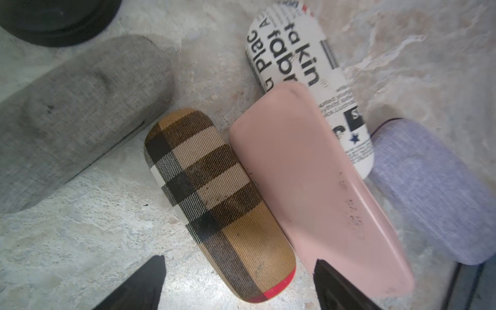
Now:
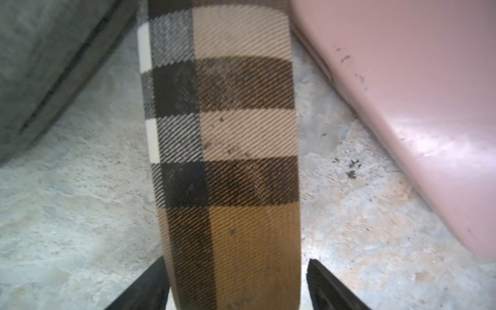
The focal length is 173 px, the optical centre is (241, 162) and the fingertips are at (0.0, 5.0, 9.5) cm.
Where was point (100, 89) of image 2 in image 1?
[116, 159]
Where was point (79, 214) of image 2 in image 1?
[81, 236]
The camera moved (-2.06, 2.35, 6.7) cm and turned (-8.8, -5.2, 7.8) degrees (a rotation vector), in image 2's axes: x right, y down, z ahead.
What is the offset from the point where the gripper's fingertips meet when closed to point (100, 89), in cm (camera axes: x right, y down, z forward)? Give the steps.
In image 1: (116, 159)
Lens distortion: small
Corrected for the turn = (116, 159) rotated by (8.8, 5.2, -7.8) degrees = (137, 148)
Disparity in y = 148 - 89 = 59 px
Pixels from centre = 148 - 162 = -14 px
Depth = (focal length * move down - pixels from centre * move ahead) / disparity = (173 * 2.35 - (-14) * 6.7) / 59 = (406.55 - (-93.8)) / 59 = 500.35 / 59 = 8.5 cm
Right of the camera ≈ -6.9 cm
Down from the camera ≈ -3.4 cm
Offset = (right, down, depth) - fingertips = (-6.9, -3.4, 8.5) - (0.0, 5.0, 9.5) = (-6.9, -8.4, -1.0) cm
Is that point where the fingertips would close? no
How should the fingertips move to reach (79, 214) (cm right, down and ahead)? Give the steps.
In image 1: (81, 236)
Lens distortion: small
Corrected for the turn = (81, 236) rotated by (8.8, 5.2, -7.8) degrees = (124, 220)
Disparity in x = 124 - 79 = 45 px
Pixels from centre = 124 - 241 = -117 px
Depth = (focal length * move right - pixels from centre * move ahead) / disparity = (173 * (-2.06) - (-117) * 6.7) / 45 = (-356.38 - (-783.9)) / 45 = 427.52 / 45 = 9.5 cm
Right of the camera ≈ -8.9 cm
Down from the camera ≈ 2.6 cm
Offset = (right, down, depth) - fingertips = (-8.9, 2.6, 9.5) - (0.0, 5.0, 9.5) = (-8.9, -2.4, 0.0) cm
Is that point where the fingertips would close? no
